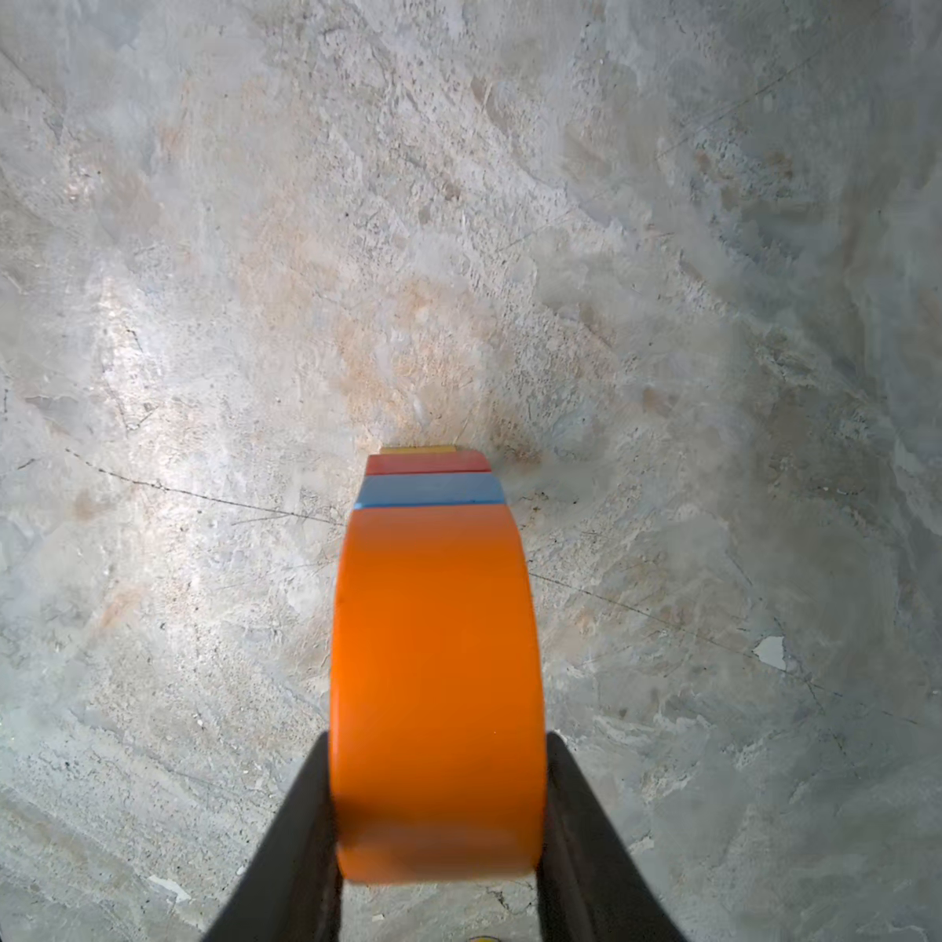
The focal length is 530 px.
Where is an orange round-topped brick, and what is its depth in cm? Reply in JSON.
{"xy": [439, 734], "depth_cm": 7.8}
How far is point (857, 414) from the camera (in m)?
0.240
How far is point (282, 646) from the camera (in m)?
0.239
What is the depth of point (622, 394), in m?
0.228
